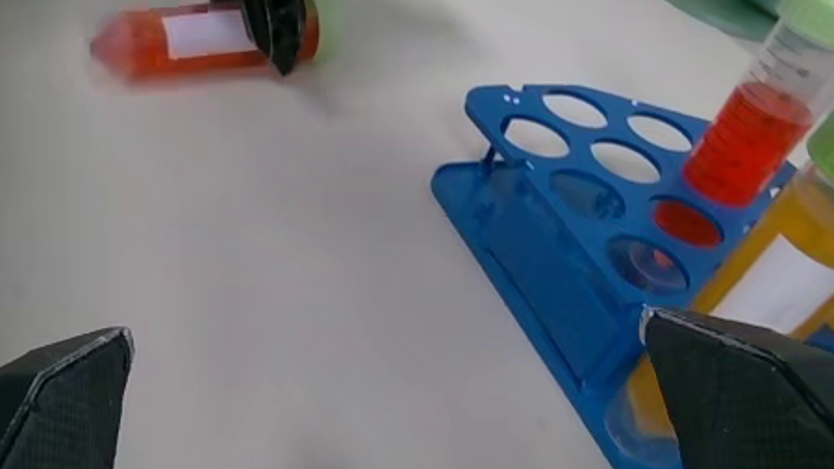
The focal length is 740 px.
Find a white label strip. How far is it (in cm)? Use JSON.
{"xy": [784, 286], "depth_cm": 17.7}
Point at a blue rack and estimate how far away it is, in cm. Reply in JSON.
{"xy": [562, 234], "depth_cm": 23.9}
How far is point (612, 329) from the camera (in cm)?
22.3
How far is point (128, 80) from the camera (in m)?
0.315
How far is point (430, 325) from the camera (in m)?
0.253
